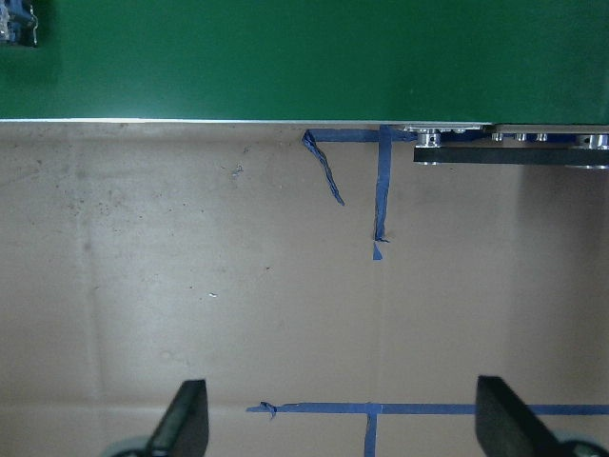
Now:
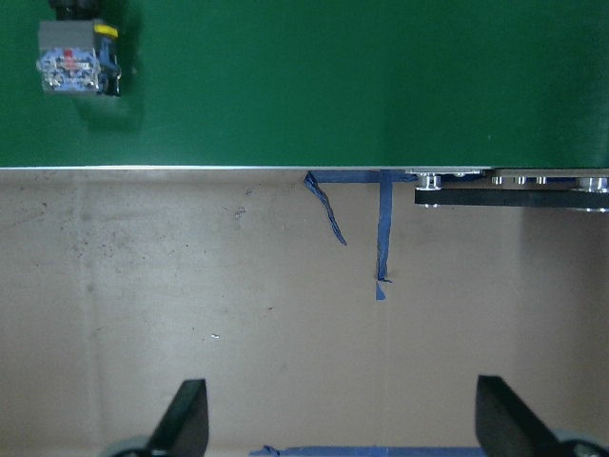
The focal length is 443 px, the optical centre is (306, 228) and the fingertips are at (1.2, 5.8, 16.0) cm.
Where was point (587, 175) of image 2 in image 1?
[588, 132]
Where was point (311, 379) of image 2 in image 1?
[308, 338]
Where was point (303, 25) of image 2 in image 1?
out of view
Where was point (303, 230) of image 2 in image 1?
[300, 190]
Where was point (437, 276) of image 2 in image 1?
[434, 237]
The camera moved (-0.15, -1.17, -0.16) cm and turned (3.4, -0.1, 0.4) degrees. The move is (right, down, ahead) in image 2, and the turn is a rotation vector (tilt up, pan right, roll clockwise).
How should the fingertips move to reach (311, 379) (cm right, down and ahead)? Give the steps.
In image 1: (308, 338)
Lens distortion: small
With the camera's turn undone = (308, 338) rotated by (-3.4, 0.1, -0.4) degrees = (310, 366)
Shift in y = 366 - 379 = -13 px
Pixels from centre = 366 - 228 = 138 px
Depth = (focal length * move down - pixels from centre * move ahead) / shift = (443 * (-1.17) - 138 * (-0.16)) / (-13) = (-518.31 - (-22.08)) / (-13) = -496.23 / (-13) = 38.2 cm
Right of the camera = (x - centre x) * depth / focal length = (311 - 306) * 38.2 / 443 = 0.4 cm
Down from the camera = (y - centre y) * depth / focal length = (379 - 228) * 38.2 / 443 = 13.0 cm
Offset = (right, down, depth) - fingertips = (0.4, 13.0, 38.2) - (1.2, 5.8, 16.0) = (-0.8, 7.2, 22.2) cm
Is that point where the fingertips would close? no
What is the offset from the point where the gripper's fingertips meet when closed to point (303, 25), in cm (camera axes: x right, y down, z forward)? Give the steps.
In image 1: out of view, so can't triangulate
Depth by eye ≈ 27.3 cm
Right of the camera = (x - centre x) * depth / focal length = (303 - 306) * 27.3 / 443 = -0.2 cm
Down from the camera = (y - centre y) * depth / focal length = (25 - 228) * 27.3 / 443 = -12.5 cm
Offset = (right, down, depth) - fingertips = (-0.2, -12.5, 27.3) - (1.2, 5.8, 16.0) = (-1.4, -18.3, 11.3) cm
Is that point where the fingertips would close? no
